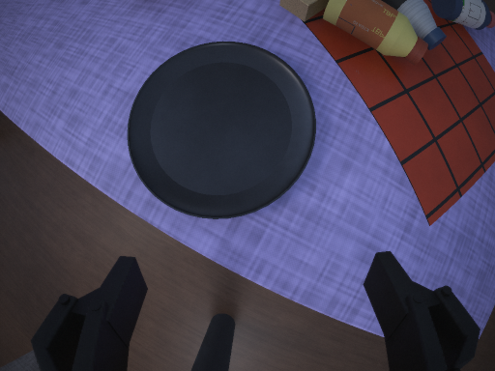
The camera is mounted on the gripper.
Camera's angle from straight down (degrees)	7°
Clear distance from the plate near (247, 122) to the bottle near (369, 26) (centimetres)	7.3 cm
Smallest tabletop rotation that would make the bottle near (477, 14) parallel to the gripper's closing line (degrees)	5°
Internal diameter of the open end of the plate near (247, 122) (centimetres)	16.1 cm
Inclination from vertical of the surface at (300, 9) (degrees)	0°
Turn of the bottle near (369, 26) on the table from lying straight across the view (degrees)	33°
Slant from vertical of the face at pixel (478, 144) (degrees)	90°
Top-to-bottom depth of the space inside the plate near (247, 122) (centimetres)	0.9 cm
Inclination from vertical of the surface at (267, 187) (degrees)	70°
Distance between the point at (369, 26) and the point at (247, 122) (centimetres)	15.2 cm
